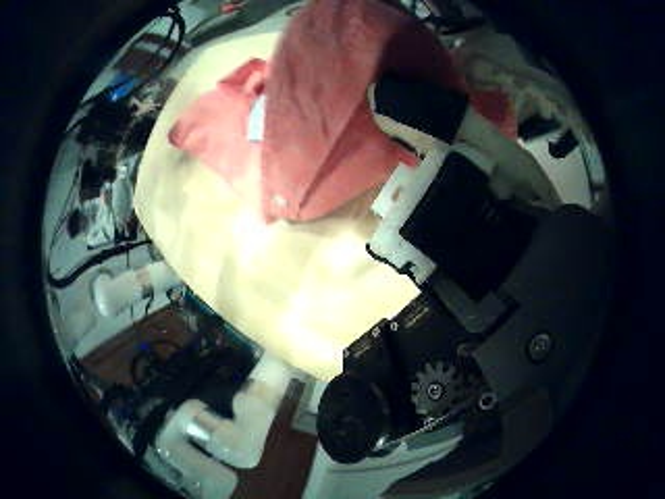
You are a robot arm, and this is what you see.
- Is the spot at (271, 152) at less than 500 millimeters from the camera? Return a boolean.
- true
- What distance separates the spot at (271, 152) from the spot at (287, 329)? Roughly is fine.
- 344 millimeters
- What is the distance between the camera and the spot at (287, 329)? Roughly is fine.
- 305 millimeters
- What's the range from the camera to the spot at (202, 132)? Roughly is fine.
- 227 millimeters
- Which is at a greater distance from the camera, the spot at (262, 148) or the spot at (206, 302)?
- the spot at (206, 302)
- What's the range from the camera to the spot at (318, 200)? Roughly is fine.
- 238 millimeters
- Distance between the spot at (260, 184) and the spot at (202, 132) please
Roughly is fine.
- 209 millimeters
